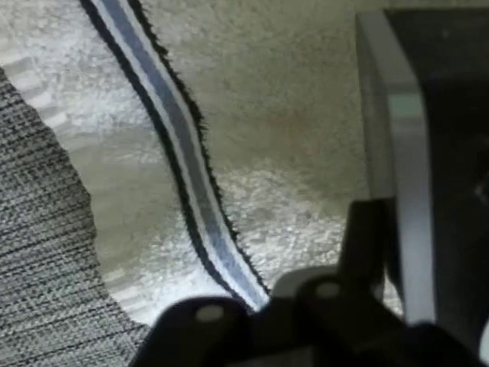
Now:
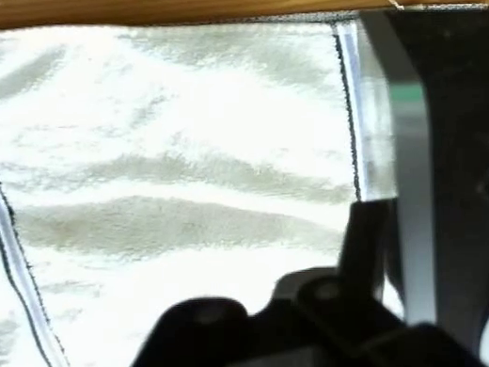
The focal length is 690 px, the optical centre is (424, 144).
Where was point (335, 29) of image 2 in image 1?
out of view
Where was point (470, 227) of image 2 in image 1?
moved
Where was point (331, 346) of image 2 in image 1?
on the gripper
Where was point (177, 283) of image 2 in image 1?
out of view
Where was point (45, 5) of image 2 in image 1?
out of view
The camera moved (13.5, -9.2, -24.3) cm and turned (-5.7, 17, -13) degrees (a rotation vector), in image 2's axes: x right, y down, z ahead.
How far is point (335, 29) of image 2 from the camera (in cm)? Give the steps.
Same point in image 1: out of view, so can't triangulate
Depth by eye ≈ 38.3 cm
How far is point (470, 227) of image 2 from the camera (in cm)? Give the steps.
Same point in image 1: it moved, so can't triangulate
Depth by eye ≈ 12.0 cm
